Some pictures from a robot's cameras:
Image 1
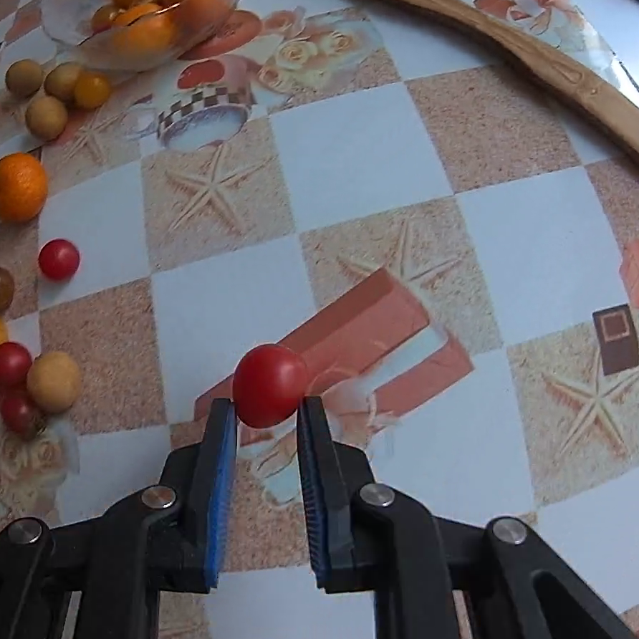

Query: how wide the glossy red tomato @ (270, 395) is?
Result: Something like 0.8 inches.
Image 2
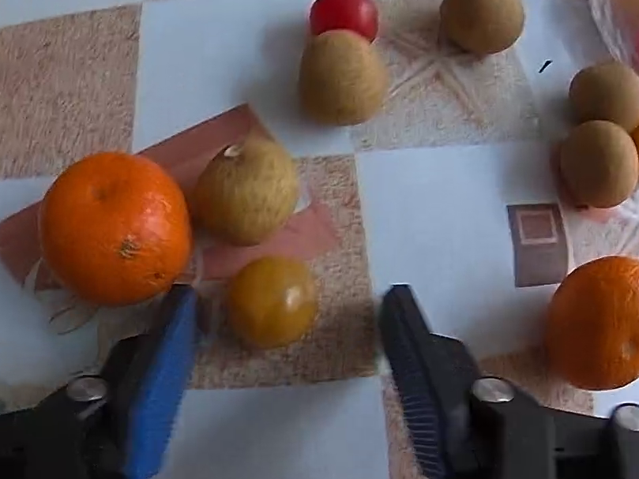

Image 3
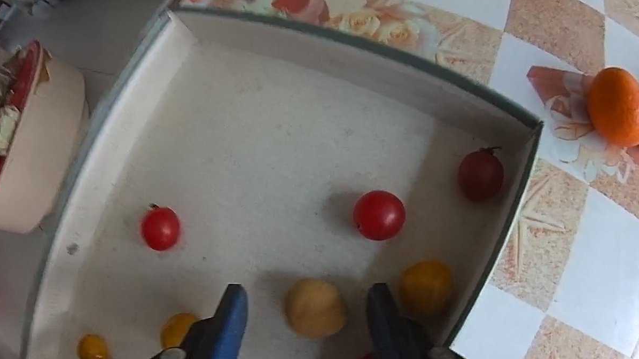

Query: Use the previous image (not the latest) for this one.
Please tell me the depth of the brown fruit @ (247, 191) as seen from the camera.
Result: I'd estimate 4.5 inches.
